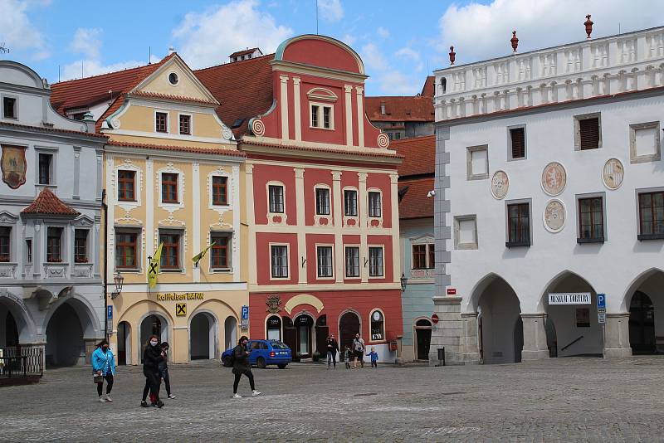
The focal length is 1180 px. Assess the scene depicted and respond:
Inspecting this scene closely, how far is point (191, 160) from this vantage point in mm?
56781

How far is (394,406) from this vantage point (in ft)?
85.8

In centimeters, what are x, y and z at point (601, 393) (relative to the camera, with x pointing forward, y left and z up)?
(2759, -630, -403)

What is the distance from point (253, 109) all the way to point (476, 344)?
1940 cm

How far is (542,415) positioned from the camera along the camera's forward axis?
22.7m

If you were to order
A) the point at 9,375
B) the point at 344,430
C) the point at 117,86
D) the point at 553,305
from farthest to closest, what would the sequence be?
1. the point at 117,86
2. the point at 553,305
3. the point at 9,375
4. the point at 344,430

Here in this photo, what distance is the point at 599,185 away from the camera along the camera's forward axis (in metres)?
45.5

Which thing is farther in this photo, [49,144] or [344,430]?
[49,144]

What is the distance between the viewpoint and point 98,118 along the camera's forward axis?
2226 inches

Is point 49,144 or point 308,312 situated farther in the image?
point 308,312

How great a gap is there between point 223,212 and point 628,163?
837 inches

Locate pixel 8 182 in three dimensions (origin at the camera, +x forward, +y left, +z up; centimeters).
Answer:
(4981, 1365, 163)

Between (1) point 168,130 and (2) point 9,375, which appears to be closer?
(2) point 9,375

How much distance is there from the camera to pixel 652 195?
44188 millimetres

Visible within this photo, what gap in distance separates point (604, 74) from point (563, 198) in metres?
5.11

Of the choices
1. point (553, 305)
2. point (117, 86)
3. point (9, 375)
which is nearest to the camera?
point (9, 375)

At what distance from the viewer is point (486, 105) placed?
49250mm

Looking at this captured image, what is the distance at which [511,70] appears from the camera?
4847cm

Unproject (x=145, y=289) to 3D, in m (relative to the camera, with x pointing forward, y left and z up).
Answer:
(54.31, 8.58, -3.11)

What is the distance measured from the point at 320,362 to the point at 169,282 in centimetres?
902

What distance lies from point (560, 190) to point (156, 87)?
20181mm

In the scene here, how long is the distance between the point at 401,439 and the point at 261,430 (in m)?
3.31

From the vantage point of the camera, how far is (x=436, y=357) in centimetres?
5006
